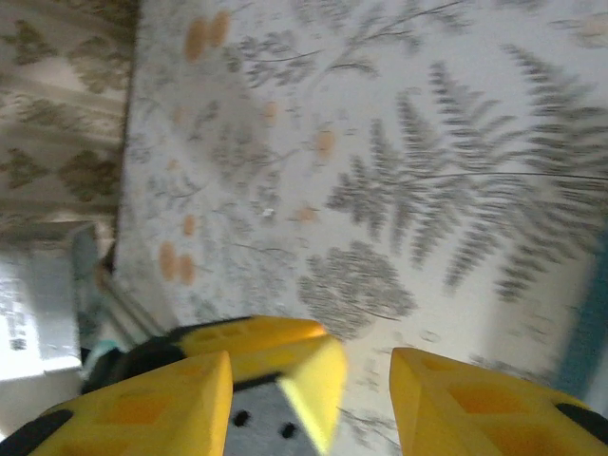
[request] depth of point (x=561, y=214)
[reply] Approximately 12.9 centimetres
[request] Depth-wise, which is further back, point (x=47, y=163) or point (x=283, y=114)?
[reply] Point (x=47, y=163)
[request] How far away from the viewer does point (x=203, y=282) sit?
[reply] Approximately 30.6 centimetres
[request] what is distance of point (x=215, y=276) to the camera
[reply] Approximately 29.3 centimetres
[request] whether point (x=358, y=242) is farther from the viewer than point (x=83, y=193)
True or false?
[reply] False
